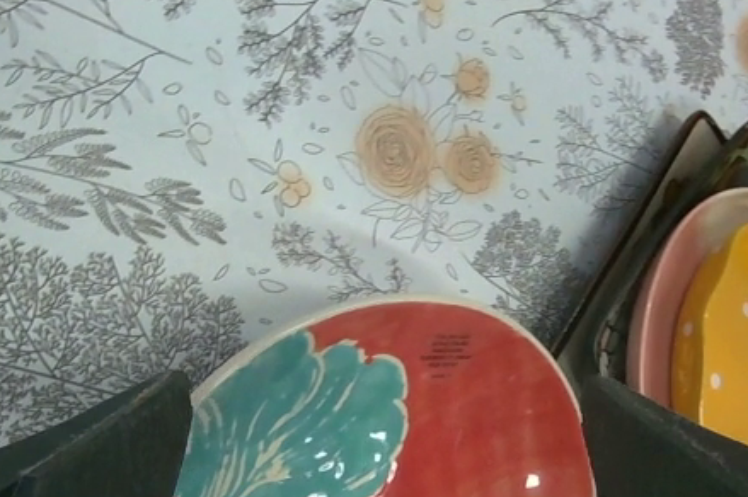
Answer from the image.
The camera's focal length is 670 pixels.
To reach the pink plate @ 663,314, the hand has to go right.
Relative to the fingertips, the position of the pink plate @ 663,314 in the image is higher.
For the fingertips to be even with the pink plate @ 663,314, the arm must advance 12.4 cm.
